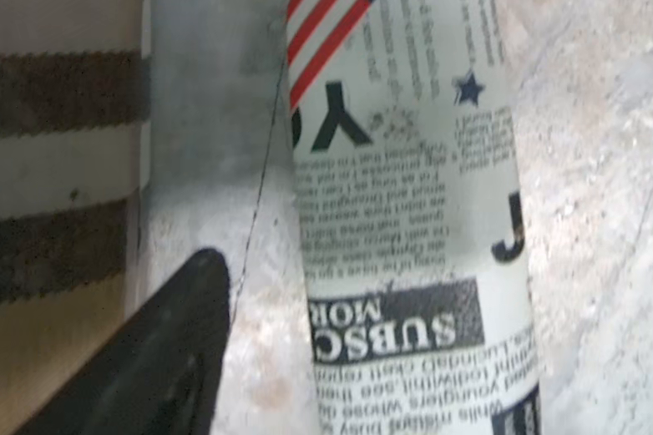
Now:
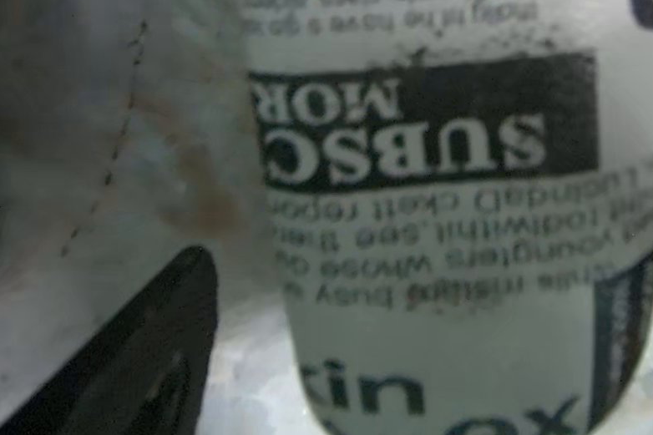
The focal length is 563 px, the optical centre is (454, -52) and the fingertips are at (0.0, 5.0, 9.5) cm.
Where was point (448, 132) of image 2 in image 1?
[406, 326]
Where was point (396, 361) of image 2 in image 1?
out of view
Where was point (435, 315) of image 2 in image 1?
out of view
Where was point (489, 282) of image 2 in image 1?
[432, 416]
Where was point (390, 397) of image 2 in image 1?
out of view
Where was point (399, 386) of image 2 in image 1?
out of view
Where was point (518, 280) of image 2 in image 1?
[448, 415]
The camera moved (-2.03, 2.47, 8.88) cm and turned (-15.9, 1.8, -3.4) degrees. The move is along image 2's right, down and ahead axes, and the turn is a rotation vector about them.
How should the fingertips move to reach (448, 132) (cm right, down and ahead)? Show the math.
Same point in image 1: (406, 326)
Lens distortion: small
Corrected for the turn = (406, 326) rotated by (15.9, -1.8, 3.4) degrees = (380, 128)
Disparity in x = 380 - 448 = -68 px
Pixels from centre = 380 - 454 = -74 px
Depth = (focal length * move right - pixels from centre * move ahead) / disparity = (563 * (-2.03) - (-74) * 8.88) / (-68) = (-1142.89 - (-657.12)) / (-68) = -485.77 / (-68) = 7.1 cm
Right of the camera = (x - centre x) * depth / focal length = (448 - 454) * 7.1 / 563 = -0.1 cm
Down from the camera = (y - centre y) * depth / focal length = (132 - (-52)) * 7.1 / 563 = 2.3 cm
From the fingertips = (right, down, depth) - fingertips = (-0.1, 2.3, 7.1) - (0.0, 5.0, 9.5) = (-0.1, -2.7, -2.4) cm
Would closing now pinch that exact spot? no
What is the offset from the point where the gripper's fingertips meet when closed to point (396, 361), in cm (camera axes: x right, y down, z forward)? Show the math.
Same point in image 1: out of view, so can't triangulate
Estimated depth: about 7.8 cm
Right of the camera: about -0.8 cm
Down from the camera: about 5.4 cm
From the fingertips = (right, down, depth) - fingertips = (-0.8, 5.4, 7.8) - (0.0, 5.0, 9.5) = (-0.8, 0.4, -1.7) cm
Would closing now pinch that exact spot? yes
